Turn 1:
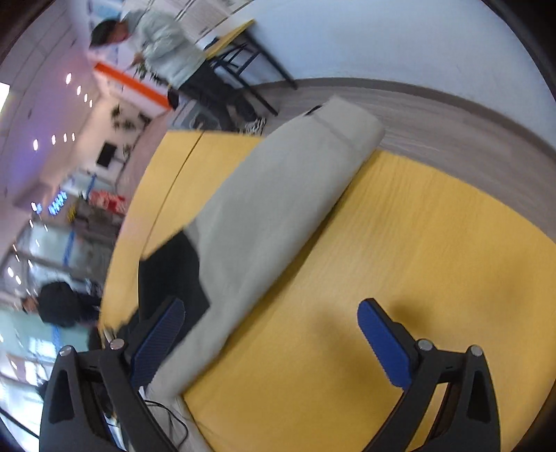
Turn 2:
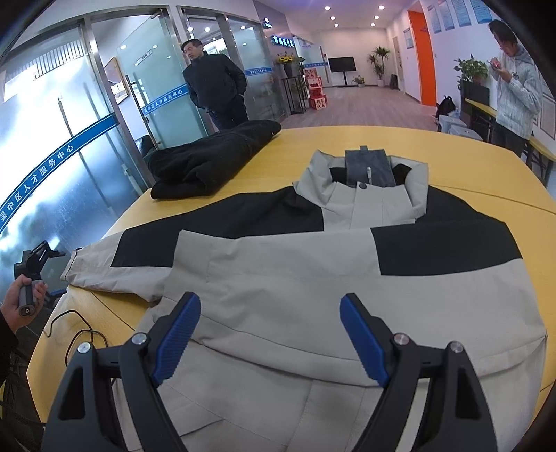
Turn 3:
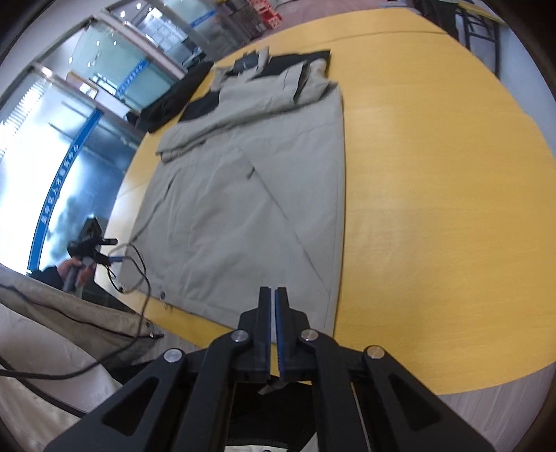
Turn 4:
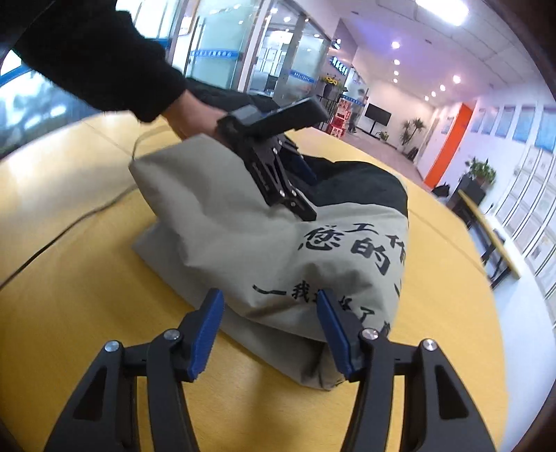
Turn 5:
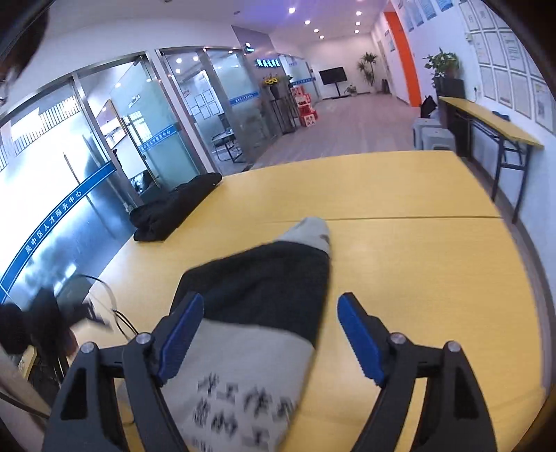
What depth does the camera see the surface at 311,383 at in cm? Around 25.5 cm.
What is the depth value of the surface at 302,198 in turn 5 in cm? About 65.0 cm.
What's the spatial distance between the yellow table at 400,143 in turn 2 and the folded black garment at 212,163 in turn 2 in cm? Roughly 50.6 cm.
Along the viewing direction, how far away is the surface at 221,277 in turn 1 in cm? Somewhere near 22.8 cm.
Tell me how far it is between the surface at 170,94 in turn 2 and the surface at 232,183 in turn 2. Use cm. Looks like 213.6 cm.
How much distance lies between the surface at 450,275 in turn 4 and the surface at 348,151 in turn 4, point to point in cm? Approximately 59.9 cm.
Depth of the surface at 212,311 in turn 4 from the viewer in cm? Looks like 9.3 cm.
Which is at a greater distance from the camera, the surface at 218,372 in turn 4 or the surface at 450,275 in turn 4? Probably the surface at 450,275 in turn 4.
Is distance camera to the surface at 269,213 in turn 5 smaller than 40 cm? no
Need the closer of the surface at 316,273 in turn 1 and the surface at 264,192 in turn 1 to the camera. The surface at 316,273 in turn 1 sits closer.
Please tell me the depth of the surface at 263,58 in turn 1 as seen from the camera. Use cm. Roughly 121.4 cm from the viewpoint.
